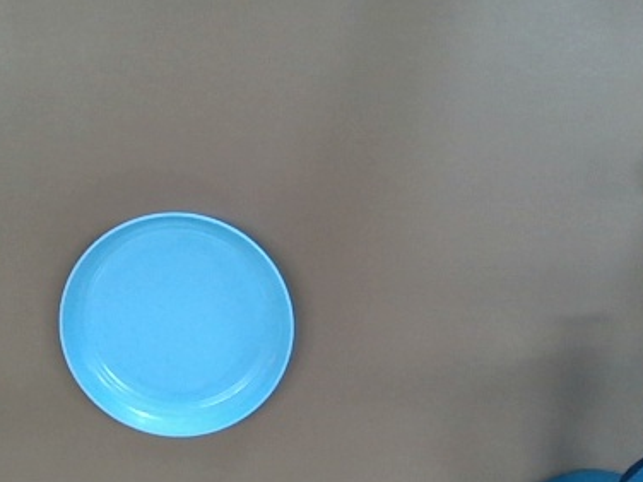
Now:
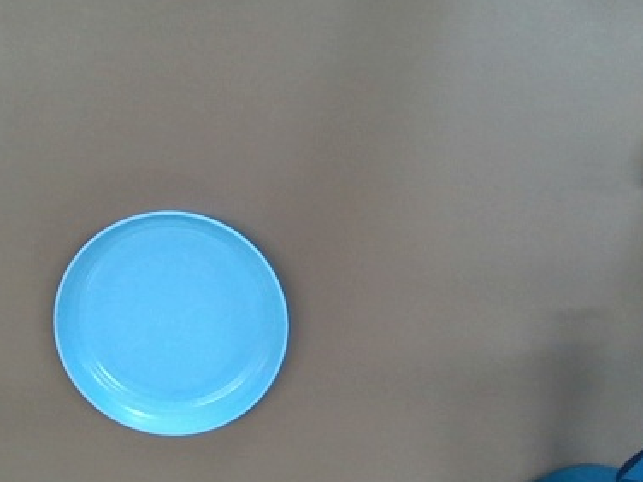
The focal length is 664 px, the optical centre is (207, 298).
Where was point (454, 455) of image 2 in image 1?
[457, 459]
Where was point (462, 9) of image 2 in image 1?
[471, 14]
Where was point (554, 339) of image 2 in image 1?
[559, 344]
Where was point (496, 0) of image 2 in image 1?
[505, 5]
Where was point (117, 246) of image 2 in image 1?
[123, 247]
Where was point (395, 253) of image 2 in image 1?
[401, 257]
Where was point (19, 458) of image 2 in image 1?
[22, 458]
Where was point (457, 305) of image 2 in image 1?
[462, 309]
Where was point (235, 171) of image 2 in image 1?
[242, 173]
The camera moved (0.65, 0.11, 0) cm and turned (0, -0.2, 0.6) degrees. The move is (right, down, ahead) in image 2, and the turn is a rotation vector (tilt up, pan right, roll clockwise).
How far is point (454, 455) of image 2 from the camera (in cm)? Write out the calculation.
In image 1: (457, 459)
Lens distortion: small
With the camera's turn undone = (457, 459) rotated by (0, 0.2, -0.6) degrees = (461, 457)
Shift in x = 461 - 454 = 7 px, too small to triangulate
Depth ≈ 60.4 cm
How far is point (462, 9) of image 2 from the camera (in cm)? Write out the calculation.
In image 1: (471, 14)
Lens distortion: small
With the camera's turn undone = (471, 14) rotated by (0, 0.2, -0.6) degrees = (471, 11)
Shift in x = 471 - 462 = 9 px, too small to triangulate
Depth ≈ 50.8 cm
